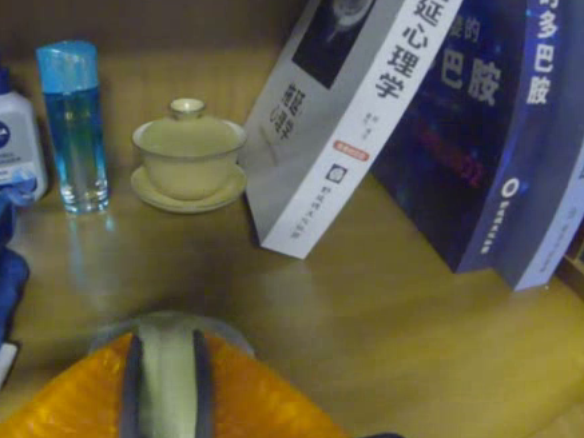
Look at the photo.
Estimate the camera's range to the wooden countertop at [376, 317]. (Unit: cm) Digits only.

24.4

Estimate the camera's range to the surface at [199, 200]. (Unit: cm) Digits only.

30.4

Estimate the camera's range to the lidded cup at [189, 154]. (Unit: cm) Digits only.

27.6

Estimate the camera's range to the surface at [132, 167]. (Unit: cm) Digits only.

37.0

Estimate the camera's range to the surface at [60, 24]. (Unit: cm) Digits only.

28.6

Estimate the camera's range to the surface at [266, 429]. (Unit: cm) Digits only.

8.5

